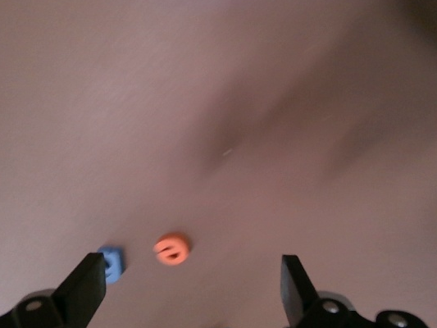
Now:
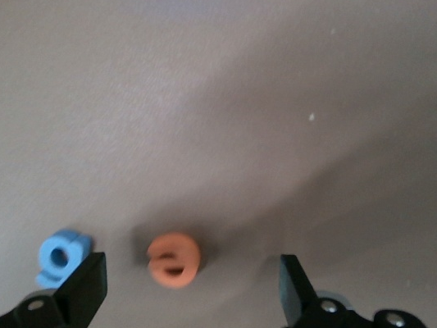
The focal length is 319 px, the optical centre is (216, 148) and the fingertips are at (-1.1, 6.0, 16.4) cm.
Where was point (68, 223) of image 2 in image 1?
[105, 240]
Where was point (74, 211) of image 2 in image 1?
[108, 230]
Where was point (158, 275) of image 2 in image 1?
[163, 259]
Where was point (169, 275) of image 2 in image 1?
[171, 258]
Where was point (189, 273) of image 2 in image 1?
[184, 255]
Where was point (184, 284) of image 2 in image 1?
[181, 261]
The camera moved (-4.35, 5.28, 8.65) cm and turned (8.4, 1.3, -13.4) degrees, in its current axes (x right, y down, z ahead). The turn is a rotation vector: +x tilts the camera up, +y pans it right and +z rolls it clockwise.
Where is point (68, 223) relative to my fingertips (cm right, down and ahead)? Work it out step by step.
Same point in image 1: (105, 240)
Lens distortion: small
With the camera's turn undone = (105, 240) rotated by (-8.4, -1.3, 13.4) degrees = (66, 262)
Shift in y = 262 - 223 = 39 px
Pixels from centre = 262 - 148 = 114 px
Depth = (focal length * move down - pixels from centre * move ahead) / shift = (319 * 5.28 - 114 * 8.65) / 39 = (1684.32 - 986.1) / 39 = 698.22 / 39 = 17.9 cm
Right of the camera ≈ -8.4 cm
Down from the camera ≈ 4.3 cm
From the fingertips = (right, down, depth) - fingertips = (-8.4, 4.3, 17.9) - (-1.1, 6.0, 16.4) = (-7.3, -1.7, 1.5) cm
Would the fingertips close on that exact spot? no
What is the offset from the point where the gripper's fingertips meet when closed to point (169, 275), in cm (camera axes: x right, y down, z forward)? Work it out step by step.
Same point in image 1: (171, 258)
Lens distortion: small
With the camera's turn undone = (171, 258) rotated by (-8.4, -1.3, 13.4) degrees = (129, 298)
Shift in x = 129 - 169 = -40 px
Pixels from centre = 129 - 216 = -87 px
Depth = (focal length * move right - pixels from centre * move ahead) / shift = (319 * (-4.35) - (-87) * 8.65) / (-40) = (-1387.65 - (-752.55)) / (-40) = -635.1 / (-40) = 15.9 cm
Right of the camera = (x - centre x) * depth / focal length = (169 - 216) * 15.9 / 319 = -2.3 cm
Down from the camera = (y - centre y) * depth / focal length = (275 - 148) * 15.9 / 319 = 6.3 cm
From the fingertips = (right, down, depth) - fingertips = (-2.3, 6.3, 15.9) - (-1.1, 6.0, 16.4) = (-1.2, 0.3, -0.5) cm
Would the fingertips close on that exact spot? yes
